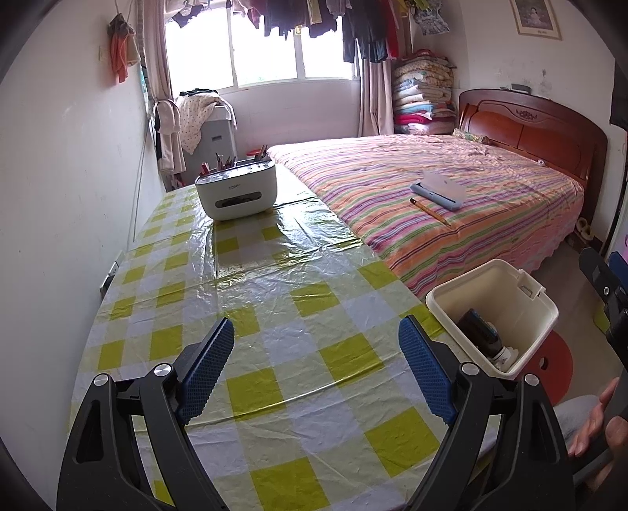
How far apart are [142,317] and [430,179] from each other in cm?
74.2

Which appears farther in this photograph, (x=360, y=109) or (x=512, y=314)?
(x=360, y=109)

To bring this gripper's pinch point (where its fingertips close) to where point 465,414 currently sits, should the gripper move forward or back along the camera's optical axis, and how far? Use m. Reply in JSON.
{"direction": "back", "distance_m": 0.080}

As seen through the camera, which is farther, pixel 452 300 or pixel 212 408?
pixel 452 300

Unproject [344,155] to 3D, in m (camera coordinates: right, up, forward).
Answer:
(0.138, 0.480, 1.052)

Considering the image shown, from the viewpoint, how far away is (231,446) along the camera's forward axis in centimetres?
17.1

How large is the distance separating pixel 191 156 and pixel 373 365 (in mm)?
2179

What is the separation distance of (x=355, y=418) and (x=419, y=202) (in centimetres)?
51.1

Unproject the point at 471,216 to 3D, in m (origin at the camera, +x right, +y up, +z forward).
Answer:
(0.380, 0.101, 0.495)

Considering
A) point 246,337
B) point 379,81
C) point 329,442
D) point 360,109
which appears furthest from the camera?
point 360,109

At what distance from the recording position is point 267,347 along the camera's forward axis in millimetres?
274

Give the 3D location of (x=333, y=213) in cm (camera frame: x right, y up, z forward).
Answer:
(4.3, 10.4, 56.0)

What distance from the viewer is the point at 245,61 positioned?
6.345 ft

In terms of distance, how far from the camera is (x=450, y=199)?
1.774ft

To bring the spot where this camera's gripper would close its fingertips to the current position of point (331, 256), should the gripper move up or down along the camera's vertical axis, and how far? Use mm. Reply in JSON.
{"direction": "up", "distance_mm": 37}

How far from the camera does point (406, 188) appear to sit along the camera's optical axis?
632mm

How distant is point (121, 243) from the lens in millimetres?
767

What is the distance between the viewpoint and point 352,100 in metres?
2.54

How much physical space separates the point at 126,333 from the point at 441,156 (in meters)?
1.38

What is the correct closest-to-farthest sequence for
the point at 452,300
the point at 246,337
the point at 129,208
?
the point at 246,337, the point at 452,300, the point at 129,208

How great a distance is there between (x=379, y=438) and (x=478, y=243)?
510 mm

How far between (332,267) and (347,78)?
3.03m

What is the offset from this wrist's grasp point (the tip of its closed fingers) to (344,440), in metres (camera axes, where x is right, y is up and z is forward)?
(0.027, -0.132, 0.045)

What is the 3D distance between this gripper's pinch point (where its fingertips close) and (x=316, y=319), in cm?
18.1

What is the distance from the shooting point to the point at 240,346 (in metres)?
0.28

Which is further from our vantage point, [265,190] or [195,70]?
[195,70]

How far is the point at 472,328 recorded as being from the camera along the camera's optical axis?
1.002ft
